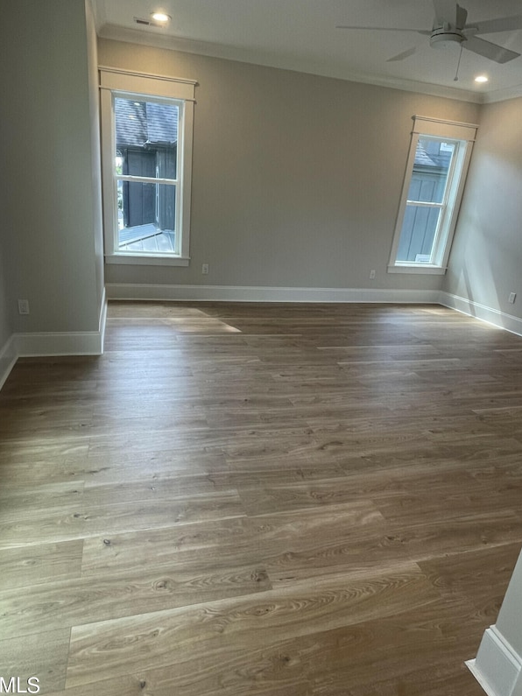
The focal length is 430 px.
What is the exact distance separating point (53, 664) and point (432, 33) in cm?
408

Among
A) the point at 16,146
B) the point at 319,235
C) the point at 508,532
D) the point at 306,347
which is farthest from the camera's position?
the point at 319,235

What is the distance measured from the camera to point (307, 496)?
203 centimetres

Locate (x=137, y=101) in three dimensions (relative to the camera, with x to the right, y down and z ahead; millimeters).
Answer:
(-1281, -2565, 4486)

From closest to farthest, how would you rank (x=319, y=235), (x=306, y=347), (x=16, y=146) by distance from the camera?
(x=16, y=146) → (x=306, y=347) → (x=319, y=235)

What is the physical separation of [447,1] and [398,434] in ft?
8.88

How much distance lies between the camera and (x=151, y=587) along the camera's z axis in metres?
1.51

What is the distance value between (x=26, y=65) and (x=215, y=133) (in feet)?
7.48

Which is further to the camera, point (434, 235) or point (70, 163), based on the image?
point (434, 235)

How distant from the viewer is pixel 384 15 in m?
3.27

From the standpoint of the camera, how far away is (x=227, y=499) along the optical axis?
6.46 feet

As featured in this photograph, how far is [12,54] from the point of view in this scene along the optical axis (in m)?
2.65

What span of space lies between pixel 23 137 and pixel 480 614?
3508 mm

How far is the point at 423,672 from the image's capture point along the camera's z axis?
4.29 ft

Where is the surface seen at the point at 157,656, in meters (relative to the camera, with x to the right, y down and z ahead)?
(-0.31, 0.91, 1.29)

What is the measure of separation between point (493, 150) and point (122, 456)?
18.3 feet

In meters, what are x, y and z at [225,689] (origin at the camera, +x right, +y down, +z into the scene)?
(-0.10, 0.96, 1.22)

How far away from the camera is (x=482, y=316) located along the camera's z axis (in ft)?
18.0

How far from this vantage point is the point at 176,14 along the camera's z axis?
11.9ft

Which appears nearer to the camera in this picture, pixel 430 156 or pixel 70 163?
pixel 70 163

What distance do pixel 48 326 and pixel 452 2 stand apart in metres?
3.49

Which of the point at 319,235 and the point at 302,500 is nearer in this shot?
the point at 302,500

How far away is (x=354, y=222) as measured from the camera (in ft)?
18.0
